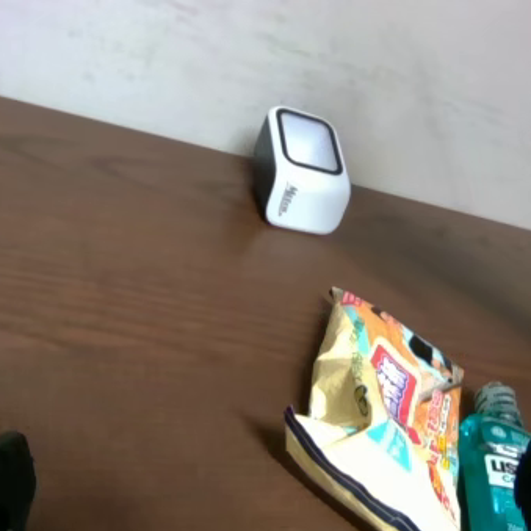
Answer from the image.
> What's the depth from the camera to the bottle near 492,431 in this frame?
35.6 centimeters
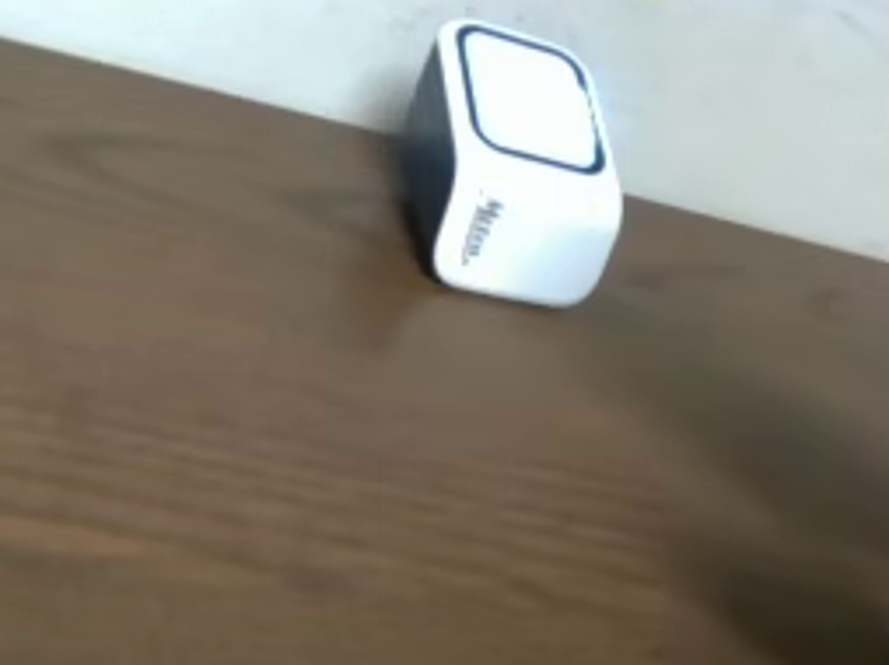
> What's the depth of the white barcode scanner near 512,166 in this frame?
50.9 centimeters
